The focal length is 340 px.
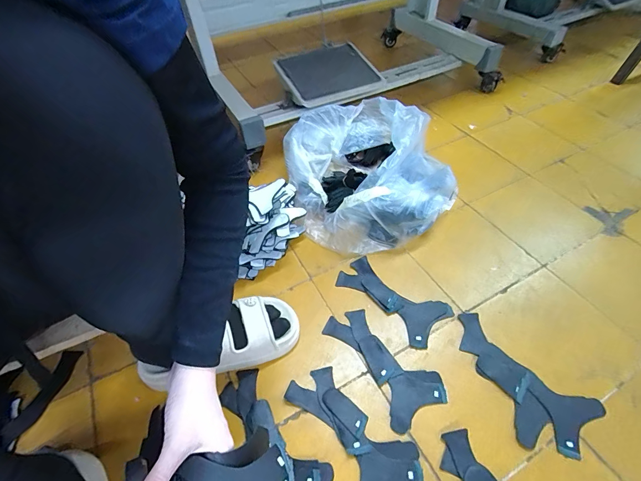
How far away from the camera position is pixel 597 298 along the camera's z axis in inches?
22.91

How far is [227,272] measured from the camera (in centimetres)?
35.8

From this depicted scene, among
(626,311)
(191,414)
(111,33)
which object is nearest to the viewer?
(111,33)

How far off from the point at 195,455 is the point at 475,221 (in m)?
0.626

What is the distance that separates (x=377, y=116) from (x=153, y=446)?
0.747 m

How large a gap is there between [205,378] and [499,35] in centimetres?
131.1

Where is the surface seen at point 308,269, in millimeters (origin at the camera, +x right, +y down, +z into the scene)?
(-23, 56, 661)

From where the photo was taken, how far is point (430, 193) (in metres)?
0.664

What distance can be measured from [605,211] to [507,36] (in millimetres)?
718

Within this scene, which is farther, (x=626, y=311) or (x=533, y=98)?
(x=533, y=98)

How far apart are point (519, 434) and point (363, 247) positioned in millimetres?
378

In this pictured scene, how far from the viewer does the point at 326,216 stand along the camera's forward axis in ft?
2.277

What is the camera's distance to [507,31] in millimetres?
1061

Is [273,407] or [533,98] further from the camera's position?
[533,98]

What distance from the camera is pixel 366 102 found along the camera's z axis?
0.801 m

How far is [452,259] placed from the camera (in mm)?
647

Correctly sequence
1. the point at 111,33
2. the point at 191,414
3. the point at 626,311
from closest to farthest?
the point at 111,33 < the point at 191,414 < the point at 626,311

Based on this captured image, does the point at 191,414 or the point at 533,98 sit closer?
the point at 191,414

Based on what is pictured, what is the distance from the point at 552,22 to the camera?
958 mm

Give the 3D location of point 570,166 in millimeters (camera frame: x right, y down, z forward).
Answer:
(576, -170, 773)

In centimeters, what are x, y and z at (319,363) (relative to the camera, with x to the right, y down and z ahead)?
(-0.1, 19.8, 53.9)

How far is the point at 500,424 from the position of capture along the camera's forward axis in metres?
0.469

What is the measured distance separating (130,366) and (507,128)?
3.201 feet
